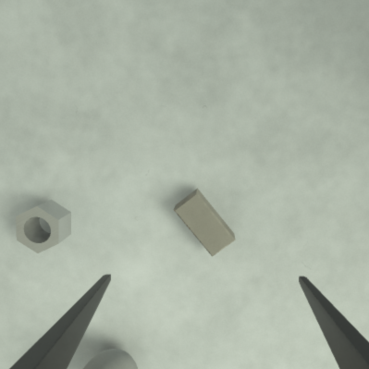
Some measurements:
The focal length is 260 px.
**how much further does the gripper need to advance to be level with the block at x=204, y=222
1) 0.184 m
2) 0.088 m**
2

